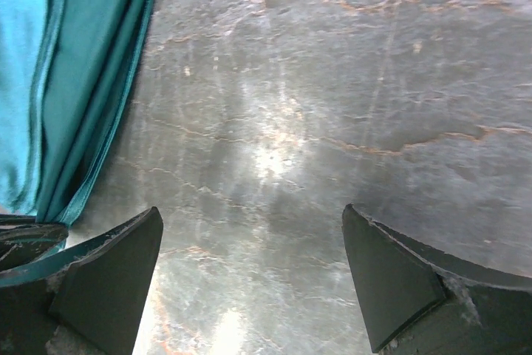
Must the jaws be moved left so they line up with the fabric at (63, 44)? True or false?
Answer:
True
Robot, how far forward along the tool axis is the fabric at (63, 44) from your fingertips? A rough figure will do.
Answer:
Approximately 13 centimeters
